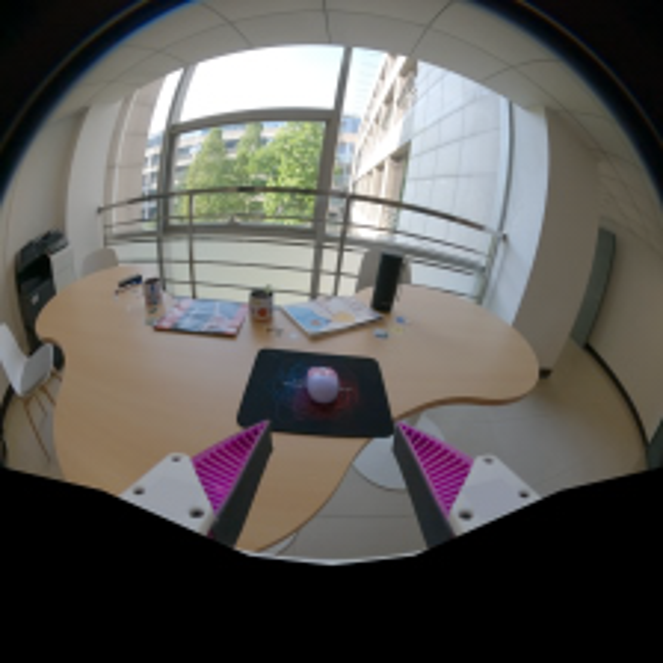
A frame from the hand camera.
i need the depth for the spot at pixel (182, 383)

I'd estimate 48.3 centimeters.

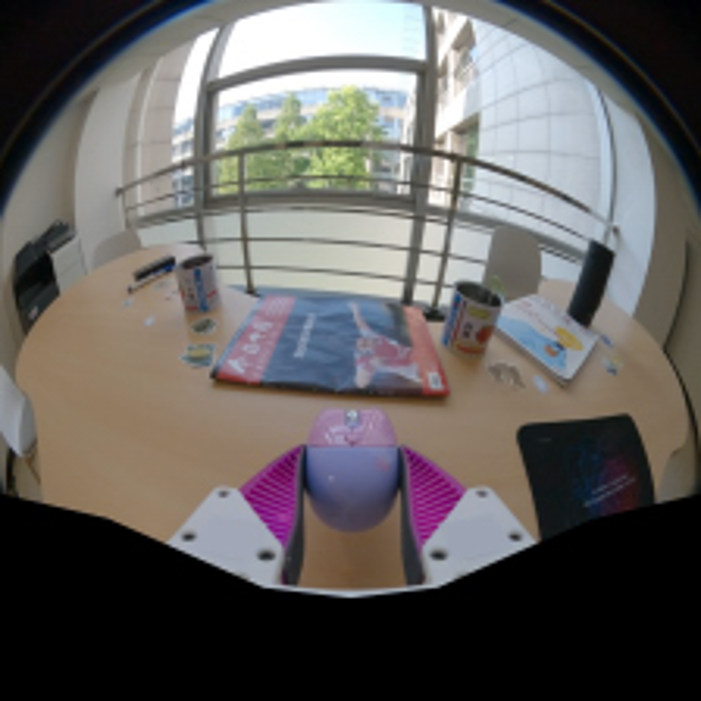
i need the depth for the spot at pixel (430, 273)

I'd estimate 170.2 centimeters.

